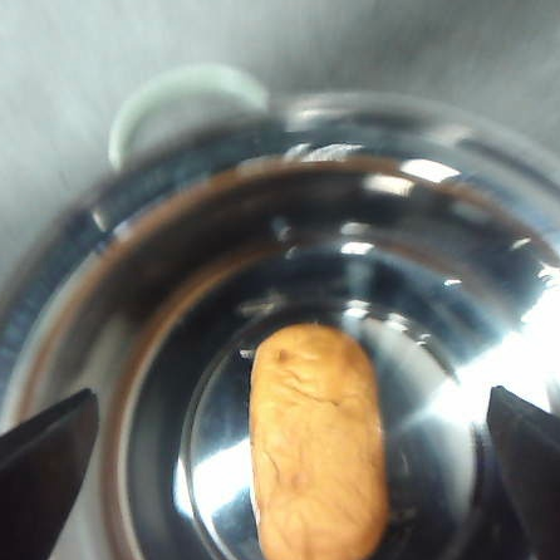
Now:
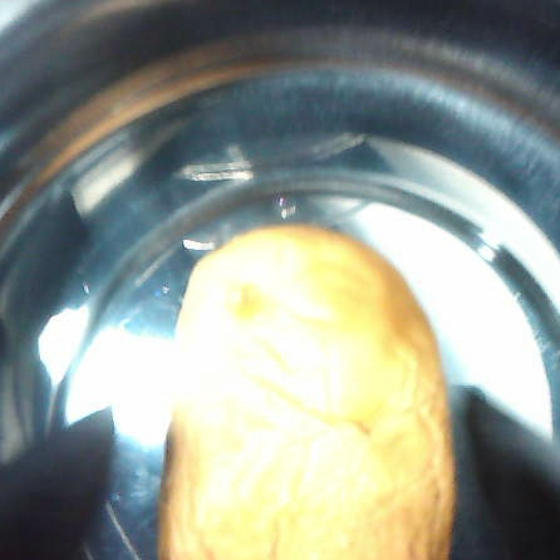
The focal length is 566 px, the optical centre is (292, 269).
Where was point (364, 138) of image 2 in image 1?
[336, 283]
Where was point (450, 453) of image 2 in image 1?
[374, 413]
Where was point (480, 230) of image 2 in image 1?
[401, 323]
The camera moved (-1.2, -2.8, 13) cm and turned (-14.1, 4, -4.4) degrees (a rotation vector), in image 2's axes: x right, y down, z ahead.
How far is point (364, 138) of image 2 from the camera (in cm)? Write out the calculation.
Same point in image 1: (336, 283)
Lens distortion: small
Without the rotation = (336, 283) rotated by (14.1, -4, 4.4) degrees = (301, 144)
Disparity in x = 301 - 364 = -63 px
Pixels from centre = 301 - 292 = 9 px
Depth = (focal length * move right - pixels from centre * move ahead) / disparity = (566 * (-1.2) - 9 * 13) / (-63) = (-679.2 - 117) / (-63) = -796.2 / (-63) = 12.6 cm
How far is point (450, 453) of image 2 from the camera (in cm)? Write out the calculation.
Same point in image 1: (374, 413)
Lens distortion: small
Without the rotation = (374, 413) rotated by (14.1, -4, 4.4) degrees = (326, 274)
Disparity in y = 274 - 453 = -179 px
Pixels from centre = 274 - 269 = 5 px
Depth = (focal length * move down - pixels from centre * move ahead) / disparity = (566 * (-2.8) - 5 * 13) / (-179) = (-1584.8 - 65) / (-179) = -1649.8 / (-179) = 9.2 cm
